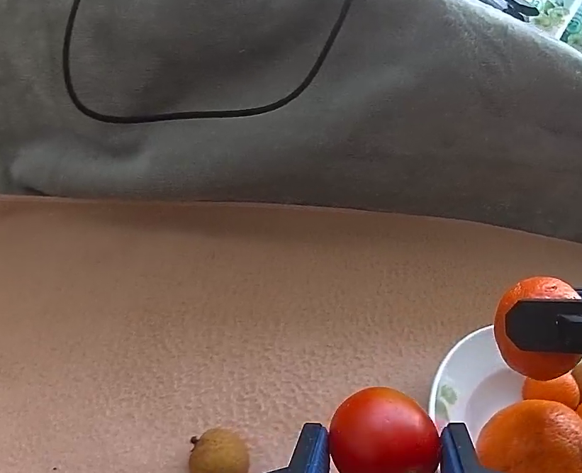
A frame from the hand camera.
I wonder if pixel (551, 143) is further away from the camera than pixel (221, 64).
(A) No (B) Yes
(B)
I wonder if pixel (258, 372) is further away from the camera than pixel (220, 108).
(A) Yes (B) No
(B)
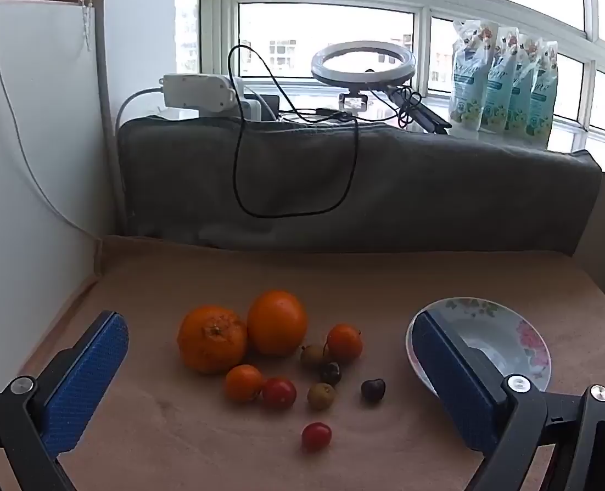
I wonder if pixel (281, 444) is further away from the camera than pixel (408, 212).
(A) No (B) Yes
(A)
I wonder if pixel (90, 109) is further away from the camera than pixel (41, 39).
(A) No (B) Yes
(B)
